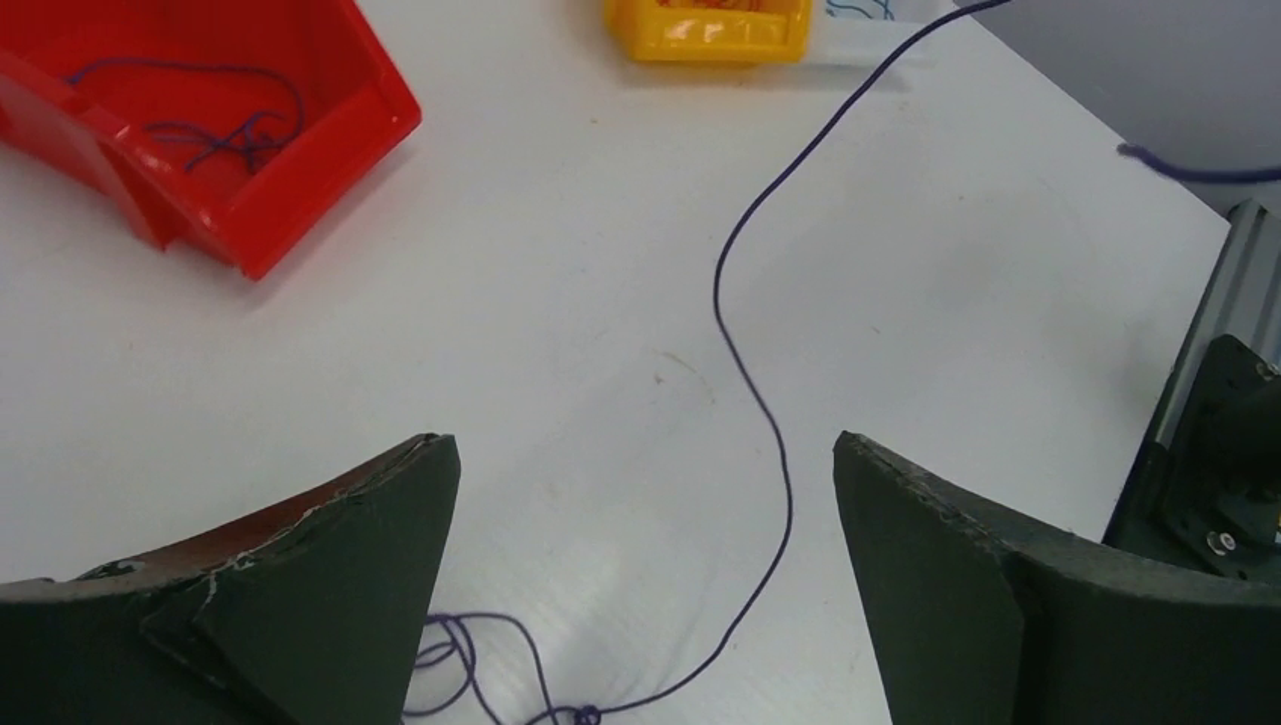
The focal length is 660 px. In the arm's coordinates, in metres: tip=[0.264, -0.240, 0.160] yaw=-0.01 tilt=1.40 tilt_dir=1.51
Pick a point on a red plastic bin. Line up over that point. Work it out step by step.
Red plastic bin: at (237, 210)
Going straight down, the gripper lands at: (548, 577)
Error right in the picture ≈ -0.139 m
Error up in the picture ≈ 0.120 m
Picture right, in the arm's axes = (cos(yaw), sin(yaw)) = (cos(-0.01), sin(-0.01)) = (1.000, -0.010)
Picture up, in the arm's axes = (-sin(yaw), cos(yaw)) = (0.010, 1.000)
Move = error right × picture right + error up × picture up = -0.139 × (1.000, -0.010) + 0.120 × (0.010, 1.000) = (-0.138, 0.121) m
New position = tip + move = (0.264, -0.240) + (-0.138, 0.121) = (0.126, -0.119) m
Distance to move = √((-0.138)² + 0.121²) = 0.184 m
Lined up to begin with (within 0.02 m)? 0.184 ≥ 0.02, so no
